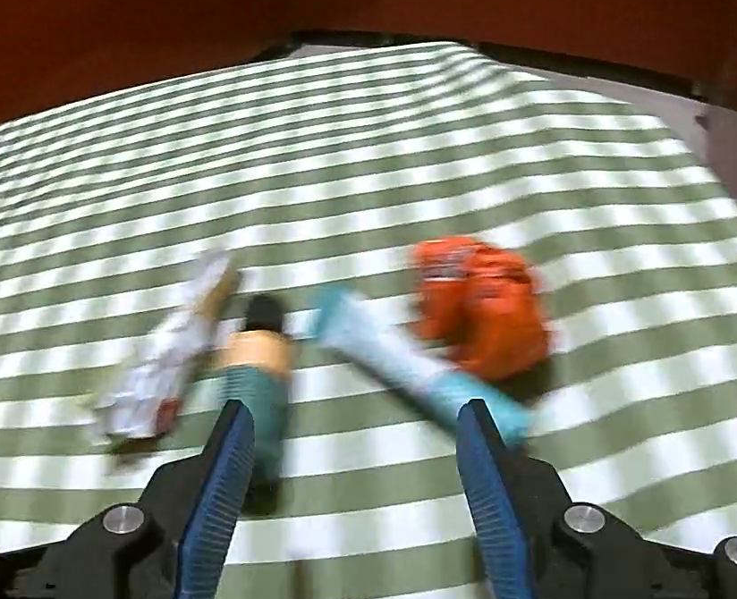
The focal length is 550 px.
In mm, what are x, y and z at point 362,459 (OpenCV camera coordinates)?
(-2, 52, 175)

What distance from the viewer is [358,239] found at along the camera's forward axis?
249mm

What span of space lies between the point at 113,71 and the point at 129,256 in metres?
1.296

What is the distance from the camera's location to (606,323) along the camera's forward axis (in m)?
0.190

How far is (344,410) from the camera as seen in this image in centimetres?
18.8

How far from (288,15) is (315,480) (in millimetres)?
2021

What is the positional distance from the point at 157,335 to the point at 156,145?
9.16 inches

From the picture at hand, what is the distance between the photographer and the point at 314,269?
0.239 m

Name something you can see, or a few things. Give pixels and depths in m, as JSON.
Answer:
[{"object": "orange bag", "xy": [482, 306], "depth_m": 0.168}, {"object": "green-checked tablecloth", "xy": [357, 167], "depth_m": 0.289}, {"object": "teal tube", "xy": [410, 364], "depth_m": 0.181}, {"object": "dark green bottle", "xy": [258, 368], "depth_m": 0.179}, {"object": "crumpled wrapper", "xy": [169, 364], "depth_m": 0.189}]

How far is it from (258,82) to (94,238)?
0.216 m

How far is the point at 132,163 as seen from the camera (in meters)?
0.360

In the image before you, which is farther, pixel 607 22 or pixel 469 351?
pixel 607 22

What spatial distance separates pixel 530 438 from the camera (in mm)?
171

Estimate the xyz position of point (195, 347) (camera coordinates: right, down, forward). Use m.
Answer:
(-0.064, 0.018, 0.198)

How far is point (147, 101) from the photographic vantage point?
1.450ft

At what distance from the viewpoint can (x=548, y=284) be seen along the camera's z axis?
0.212m

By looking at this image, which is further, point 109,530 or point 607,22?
point 607,22
